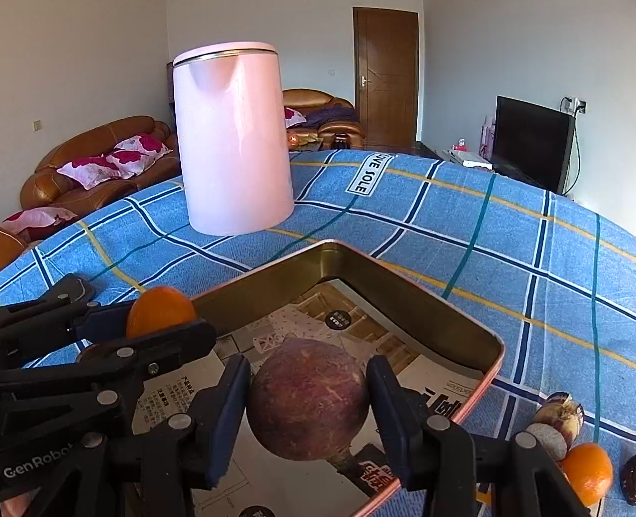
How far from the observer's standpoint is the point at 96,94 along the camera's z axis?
7.663 feet

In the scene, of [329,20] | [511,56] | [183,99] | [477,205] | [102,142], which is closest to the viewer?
[183,99]

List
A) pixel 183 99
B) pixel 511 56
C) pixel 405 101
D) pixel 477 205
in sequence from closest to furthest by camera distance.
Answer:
pixel 183 99, pixel 477 205, pixel 511 56, pixel 405 101

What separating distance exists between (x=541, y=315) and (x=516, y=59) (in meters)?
2.28

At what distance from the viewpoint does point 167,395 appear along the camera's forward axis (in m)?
0.16

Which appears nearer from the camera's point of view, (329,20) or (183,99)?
(183,99)

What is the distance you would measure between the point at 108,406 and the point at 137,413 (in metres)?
0.11

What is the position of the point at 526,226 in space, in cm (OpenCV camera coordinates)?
(23.9, -4.1, 29.3)

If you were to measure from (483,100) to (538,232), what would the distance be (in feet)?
8.41

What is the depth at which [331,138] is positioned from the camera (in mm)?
3039

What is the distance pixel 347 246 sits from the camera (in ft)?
0.73

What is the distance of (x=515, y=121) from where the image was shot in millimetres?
1451

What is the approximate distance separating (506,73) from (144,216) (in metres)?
2.48

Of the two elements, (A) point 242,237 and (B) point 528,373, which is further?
(A) point 242,237

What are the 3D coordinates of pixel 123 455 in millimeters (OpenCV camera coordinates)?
(-51, 51, 56)

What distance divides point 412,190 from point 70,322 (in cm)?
36.4

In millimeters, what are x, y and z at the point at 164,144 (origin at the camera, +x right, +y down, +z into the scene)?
(-1610, -1251, 2829)

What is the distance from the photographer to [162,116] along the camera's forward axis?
3493mm

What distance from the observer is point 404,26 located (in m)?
3.22

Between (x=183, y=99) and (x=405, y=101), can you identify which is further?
(x=405, y=101)

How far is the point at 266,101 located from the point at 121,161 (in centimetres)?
238.9

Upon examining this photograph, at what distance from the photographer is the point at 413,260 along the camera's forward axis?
28.8cm

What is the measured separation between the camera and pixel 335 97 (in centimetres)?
376.4
